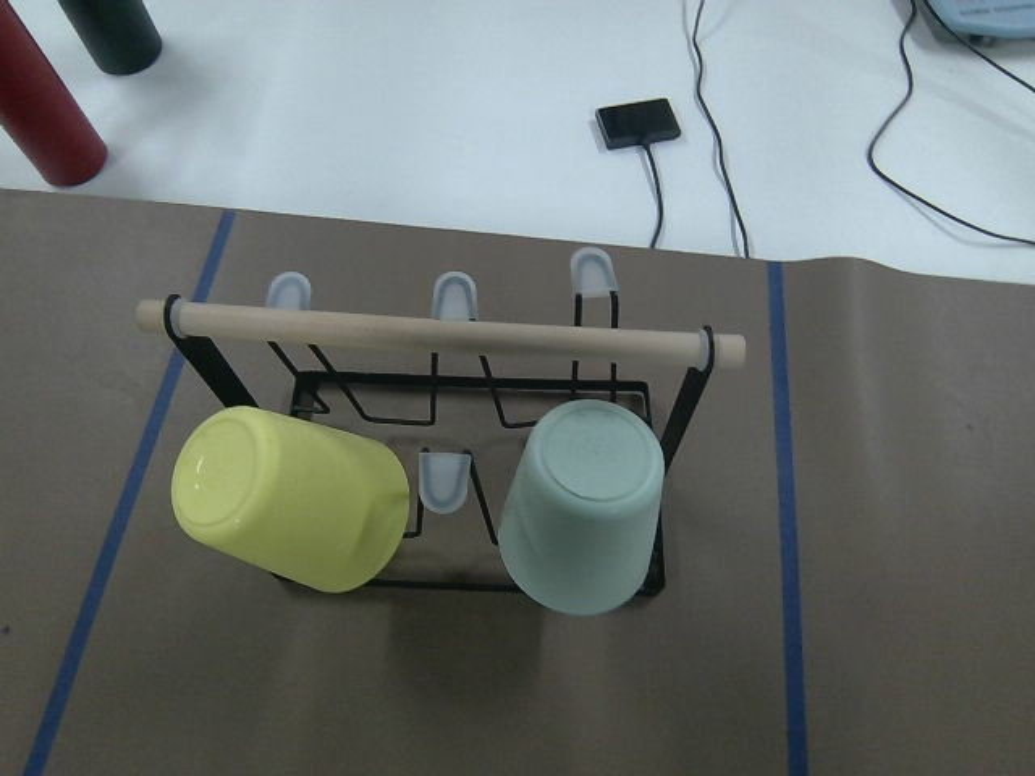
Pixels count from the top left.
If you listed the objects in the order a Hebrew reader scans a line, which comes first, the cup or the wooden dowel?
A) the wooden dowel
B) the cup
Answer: B
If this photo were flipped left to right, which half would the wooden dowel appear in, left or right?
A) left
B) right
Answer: B
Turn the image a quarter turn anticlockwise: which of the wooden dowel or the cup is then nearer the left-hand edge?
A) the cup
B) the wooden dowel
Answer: B
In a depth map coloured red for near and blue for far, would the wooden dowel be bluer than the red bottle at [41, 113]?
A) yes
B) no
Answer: B
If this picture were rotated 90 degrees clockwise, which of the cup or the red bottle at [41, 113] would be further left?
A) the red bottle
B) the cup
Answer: B
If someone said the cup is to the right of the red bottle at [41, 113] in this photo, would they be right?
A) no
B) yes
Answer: B
